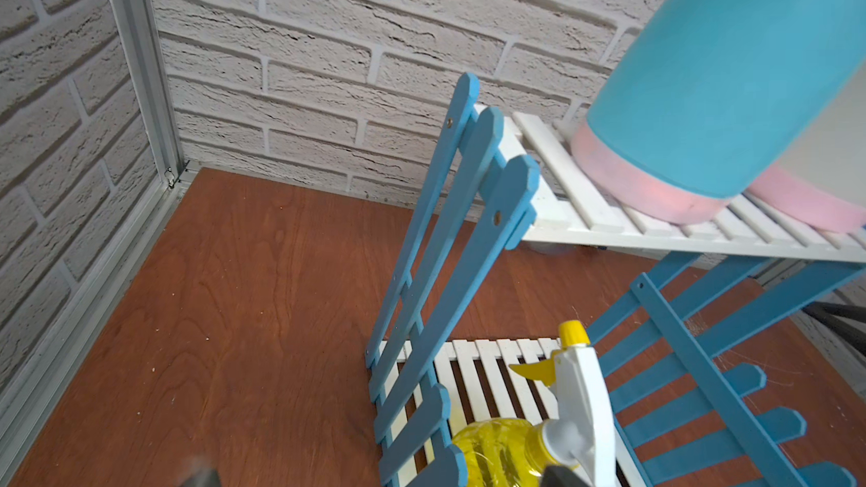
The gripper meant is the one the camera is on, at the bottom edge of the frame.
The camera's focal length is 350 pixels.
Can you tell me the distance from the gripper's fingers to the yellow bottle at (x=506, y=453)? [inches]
approx. 7.7 inches

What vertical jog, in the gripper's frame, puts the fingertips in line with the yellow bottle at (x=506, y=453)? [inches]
down: 5.1 inches

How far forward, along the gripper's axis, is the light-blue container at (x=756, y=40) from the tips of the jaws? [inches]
approx. 3.5 inches

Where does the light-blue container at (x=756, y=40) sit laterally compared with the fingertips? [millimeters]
right: 136 millimeters

